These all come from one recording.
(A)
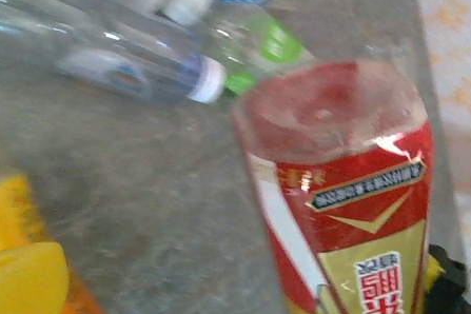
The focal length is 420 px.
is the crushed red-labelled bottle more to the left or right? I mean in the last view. right
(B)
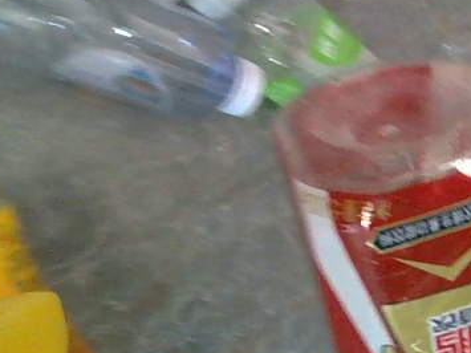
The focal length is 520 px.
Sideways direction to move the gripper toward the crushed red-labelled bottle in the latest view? right
